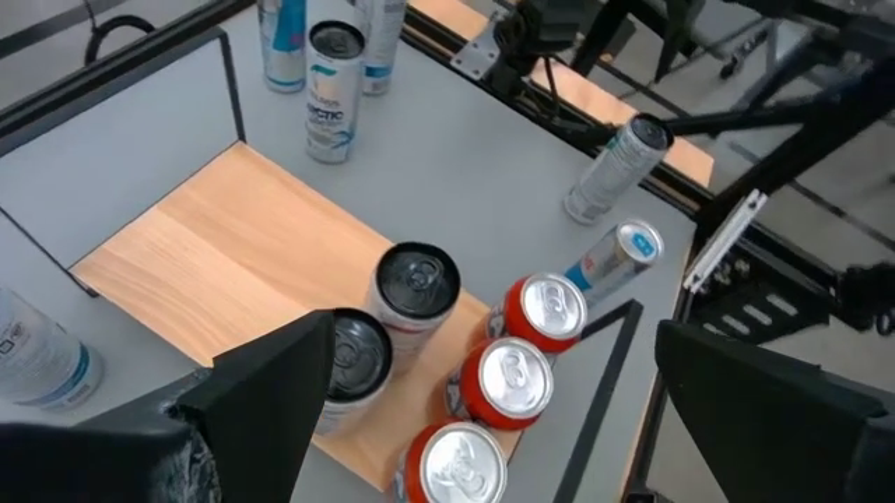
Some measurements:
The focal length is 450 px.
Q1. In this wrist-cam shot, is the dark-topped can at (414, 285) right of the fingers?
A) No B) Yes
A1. A) No

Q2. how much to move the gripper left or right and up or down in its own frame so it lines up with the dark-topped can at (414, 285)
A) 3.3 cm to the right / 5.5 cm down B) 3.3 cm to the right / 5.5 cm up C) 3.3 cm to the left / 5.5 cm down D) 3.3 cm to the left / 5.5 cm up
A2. C) 3.3 cm to the left / 5.5 cm down

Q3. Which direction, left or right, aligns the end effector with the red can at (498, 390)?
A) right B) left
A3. A) right

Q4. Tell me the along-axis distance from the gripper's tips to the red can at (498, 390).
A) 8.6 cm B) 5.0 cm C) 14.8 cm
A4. C) 14.8 cm

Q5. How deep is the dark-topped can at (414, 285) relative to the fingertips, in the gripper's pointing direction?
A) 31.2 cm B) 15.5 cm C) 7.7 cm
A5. B) 15.5 cm

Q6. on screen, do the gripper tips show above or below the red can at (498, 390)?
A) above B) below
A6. A) above

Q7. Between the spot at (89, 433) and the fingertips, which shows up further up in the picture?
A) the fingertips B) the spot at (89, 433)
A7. A) the fingertips

